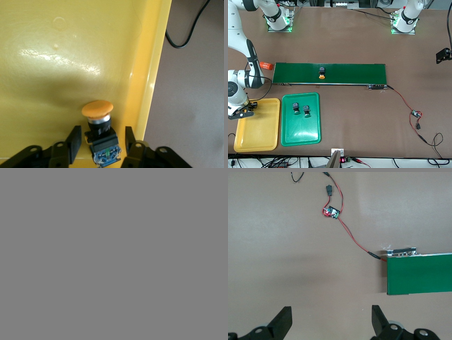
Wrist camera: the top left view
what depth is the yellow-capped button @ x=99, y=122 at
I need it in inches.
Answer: 6.4
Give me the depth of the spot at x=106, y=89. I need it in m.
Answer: 0.191
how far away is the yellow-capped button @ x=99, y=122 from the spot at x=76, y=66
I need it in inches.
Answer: 3.0
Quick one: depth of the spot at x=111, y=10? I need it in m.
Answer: 0.184
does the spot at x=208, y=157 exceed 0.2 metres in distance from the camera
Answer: yes
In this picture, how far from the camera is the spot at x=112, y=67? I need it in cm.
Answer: 19.1
